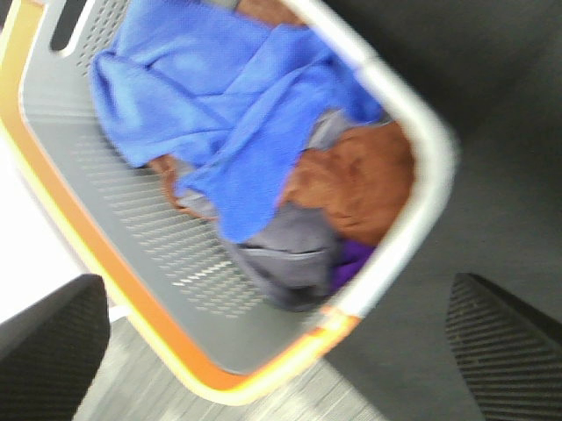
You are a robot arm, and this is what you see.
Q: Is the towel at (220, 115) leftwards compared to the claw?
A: Yes.
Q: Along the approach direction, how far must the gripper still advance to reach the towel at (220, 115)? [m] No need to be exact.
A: 0.32 m.
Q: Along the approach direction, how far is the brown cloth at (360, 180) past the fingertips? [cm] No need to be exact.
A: 26 cm.
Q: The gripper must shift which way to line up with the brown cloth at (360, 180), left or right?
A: Right.
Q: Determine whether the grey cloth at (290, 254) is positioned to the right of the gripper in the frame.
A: Yes.
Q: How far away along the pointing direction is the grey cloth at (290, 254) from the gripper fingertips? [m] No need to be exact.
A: 0.27 m.
